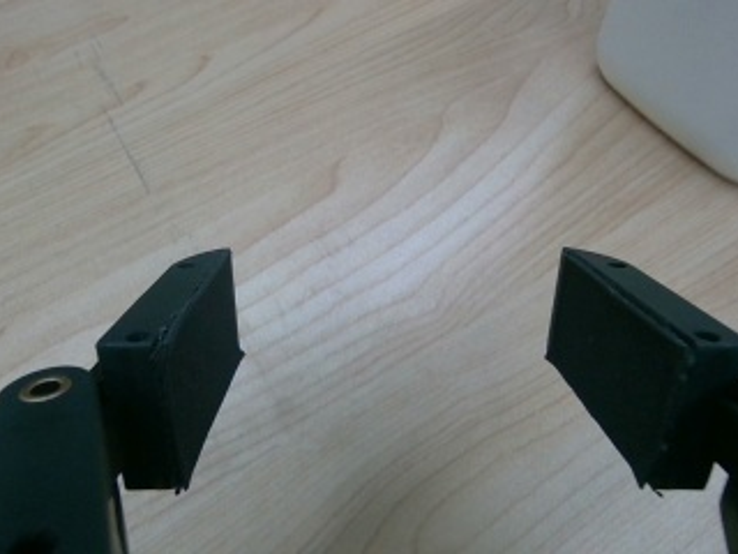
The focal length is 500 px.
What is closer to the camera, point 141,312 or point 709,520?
point 141,312

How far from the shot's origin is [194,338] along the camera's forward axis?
0.272 feet

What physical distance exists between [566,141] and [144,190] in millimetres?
170

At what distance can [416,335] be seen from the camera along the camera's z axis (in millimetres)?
161

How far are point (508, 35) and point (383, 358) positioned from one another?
0.175 metres

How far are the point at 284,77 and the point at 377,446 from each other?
0.170 meters

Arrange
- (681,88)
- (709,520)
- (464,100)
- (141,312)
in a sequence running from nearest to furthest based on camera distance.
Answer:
(141,312)
(709,520)
(681,88)
(464,100)

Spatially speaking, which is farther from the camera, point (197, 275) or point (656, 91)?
point (656, 91)

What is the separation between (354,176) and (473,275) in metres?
0.062

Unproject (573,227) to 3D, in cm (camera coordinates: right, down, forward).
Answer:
(7.3, -1.8, 18.1)

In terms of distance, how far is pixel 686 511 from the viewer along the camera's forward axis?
134 mm

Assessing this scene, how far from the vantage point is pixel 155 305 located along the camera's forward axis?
3.21 inches

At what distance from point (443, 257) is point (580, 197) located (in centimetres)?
5.8

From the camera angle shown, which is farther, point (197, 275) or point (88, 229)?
point (88, 229)

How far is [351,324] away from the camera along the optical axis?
0.164 m

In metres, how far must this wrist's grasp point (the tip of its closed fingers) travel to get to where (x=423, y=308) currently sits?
0.054

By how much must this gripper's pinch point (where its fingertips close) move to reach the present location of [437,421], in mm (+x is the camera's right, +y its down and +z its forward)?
(13, 35, 34)

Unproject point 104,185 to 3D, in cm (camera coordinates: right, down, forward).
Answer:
(-10.6, -3.7, 19.8)

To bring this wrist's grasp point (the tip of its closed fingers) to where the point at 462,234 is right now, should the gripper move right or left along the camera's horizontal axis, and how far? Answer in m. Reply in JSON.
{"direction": "right", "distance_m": 0.027}

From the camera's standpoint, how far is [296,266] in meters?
0.176

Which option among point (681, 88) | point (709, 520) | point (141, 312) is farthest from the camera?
point (681, 88)

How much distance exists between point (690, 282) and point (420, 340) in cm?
9.3

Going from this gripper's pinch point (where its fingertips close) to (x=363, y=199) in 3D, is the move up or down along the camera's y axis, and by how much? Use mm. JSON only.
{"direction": "up", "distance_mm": 37}

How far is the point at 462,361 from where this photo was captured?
157 mm

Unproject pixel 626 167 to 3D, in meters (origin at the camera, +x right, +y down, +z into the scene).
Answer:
(0.099, -0.042, 0.196)

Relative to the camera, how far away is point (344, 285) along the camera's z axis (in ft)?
0.563

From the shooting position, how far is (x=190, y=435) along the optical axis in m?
0.080
